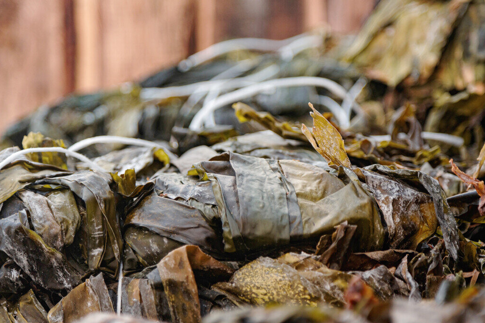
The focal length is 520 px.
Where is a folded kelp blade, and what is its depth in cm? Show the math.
Position in the image: (285, 202)
Opposite edges: (189, 173), (378, 216)
Size in the image = √((378 − 189)² + (216 − 173)²) = 194 px
Real size ≈ 12.3 cm
Depth = focal length × real size ÷ size in the image = 520 × 12.3 ÷ 194 = 33.0 cm
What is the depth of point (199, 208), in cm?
33.0
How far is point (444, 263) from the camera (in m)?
0.329
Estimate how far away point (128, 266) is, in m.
0.335
